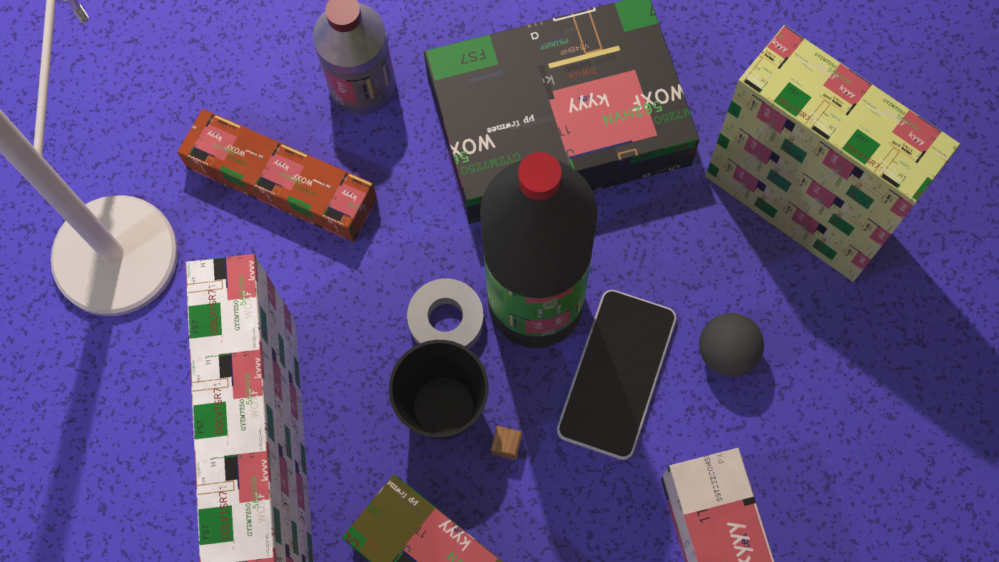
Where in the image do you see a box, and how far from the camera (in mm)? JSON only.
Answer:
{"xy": [564, 99], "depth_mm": 1196}

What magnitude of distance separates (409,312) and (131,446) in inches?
10.83

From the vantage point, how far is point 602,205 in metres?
1.230

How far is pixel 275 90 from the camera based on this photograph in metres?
1.273

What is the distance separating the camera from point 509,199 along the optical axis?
941mm

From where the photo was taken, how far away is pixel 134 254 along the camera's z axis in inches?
47.59

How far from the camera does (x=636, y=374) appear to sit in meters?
1.172

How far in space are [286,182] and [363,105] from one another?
0.359ft

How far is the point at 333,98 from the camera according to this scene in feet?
4.125

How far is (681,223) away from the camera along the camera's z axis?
1223 millimetres

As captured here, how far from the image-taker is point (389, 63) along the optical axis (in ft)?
4.002

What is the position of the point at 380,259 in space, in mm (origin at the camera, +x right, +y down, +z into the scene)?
(-111, -20, 1218)

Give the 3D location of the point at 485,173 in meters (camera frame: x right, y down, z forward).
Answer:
(-0.013, -0.096, 1.176)

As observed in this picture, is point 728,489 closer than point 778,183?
Yes

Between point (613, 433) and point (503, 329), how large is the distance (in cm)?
13.4

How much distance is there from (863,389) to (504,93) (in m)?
0.419

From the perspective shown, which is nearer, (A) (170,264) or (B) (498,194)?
(B) (498,194)
